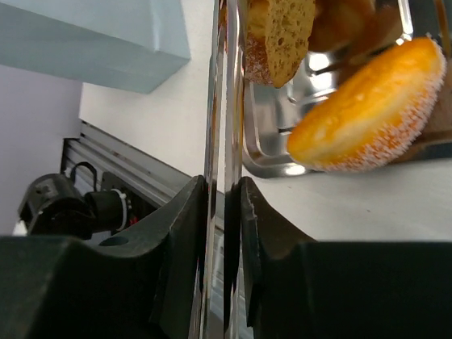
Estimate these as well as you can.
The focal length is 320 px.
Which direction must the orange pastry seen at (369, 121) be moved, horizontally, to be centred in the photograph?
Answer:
Left.
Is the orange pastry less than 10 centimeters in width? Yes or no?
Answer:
Yes.
